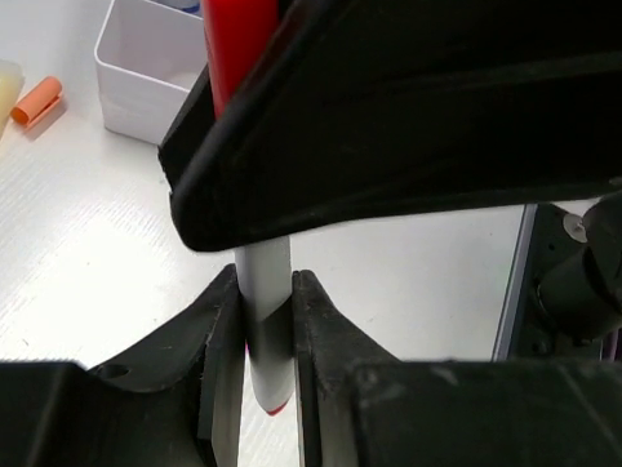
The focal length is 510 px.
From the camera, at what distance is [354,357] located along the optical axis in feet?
0.266

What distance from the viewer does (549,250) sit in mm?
435

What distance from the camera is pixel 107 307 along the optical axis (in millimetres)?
317

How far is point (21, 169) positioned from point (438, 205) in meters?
0.340

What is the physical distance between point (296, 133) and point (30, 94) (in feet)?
1.136

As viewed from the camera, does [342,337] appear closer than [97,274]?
Yes

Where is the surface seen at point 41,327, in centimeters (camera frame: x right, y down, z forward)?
(-16.3, 5.7, 29.9)

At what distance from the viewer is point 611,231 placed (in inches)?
12.70

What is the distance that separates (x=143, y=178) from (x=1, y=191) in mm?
94

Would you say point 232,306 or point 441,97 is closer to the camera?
point 441,97

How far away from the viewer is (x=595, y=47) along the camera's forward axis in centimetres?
7.3

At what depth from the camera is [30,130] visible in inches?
14.05

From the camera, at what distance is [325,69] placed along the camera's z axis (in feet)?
0.234

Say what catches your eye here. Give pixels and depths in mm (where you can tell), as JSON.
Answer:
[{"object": "loose orange cap", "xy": [38, 102], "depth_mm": 348}, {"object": "white barrel", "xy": [266, 346]}, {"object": "white containers", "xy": [138, 62], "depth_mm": 370}]

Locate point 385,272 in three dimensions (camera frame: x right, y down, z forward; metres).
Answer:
(0.057, 0.030, 0.393)

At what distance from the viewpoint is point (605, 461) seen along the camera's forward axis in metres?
0.032

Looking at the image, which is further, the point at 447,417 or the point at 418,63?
the point at 418,63

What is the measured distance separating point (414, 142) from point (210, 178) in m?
0.033
